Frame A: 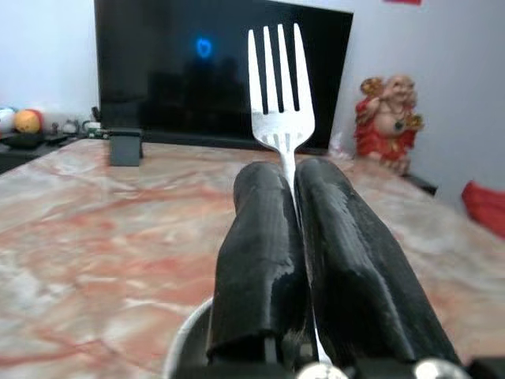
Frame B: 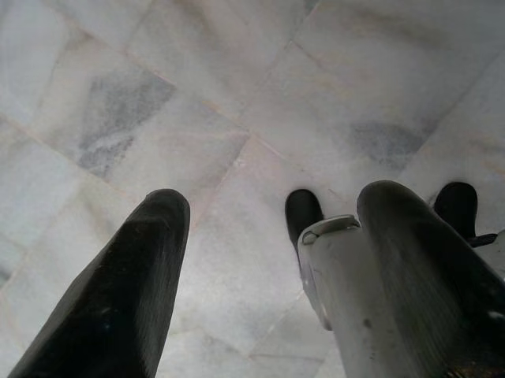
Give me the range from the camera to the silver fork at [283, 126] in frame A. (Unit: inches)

4.6

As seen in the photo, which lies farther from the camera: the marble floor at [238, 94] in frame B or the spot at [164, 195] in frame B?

marble floor at [238, 94] in frame B

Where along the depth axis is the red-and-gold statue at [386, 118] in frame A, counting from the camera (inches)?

57.0

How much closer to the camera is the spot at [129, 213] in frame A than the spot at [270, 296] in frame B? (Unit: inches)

6.0

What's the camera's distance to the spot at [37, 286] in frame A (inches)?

12.6

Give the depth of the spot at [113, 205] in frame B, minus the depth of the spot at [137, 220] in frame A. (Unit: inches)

7.8

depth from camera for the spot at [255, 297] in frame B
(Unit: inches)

25.5

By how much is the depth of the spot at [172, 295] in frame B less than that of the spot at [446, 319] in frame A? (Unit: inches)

9.8

